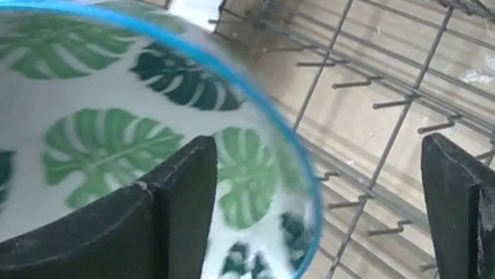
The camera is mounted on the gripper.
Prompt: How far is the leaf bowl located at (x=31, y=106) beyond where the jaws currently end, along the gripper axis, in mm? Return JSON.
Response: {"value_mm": 19}

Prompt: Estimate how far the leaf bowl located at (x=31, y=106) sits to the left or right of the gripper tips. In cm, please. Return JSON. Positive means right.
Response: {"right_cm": -9.3}

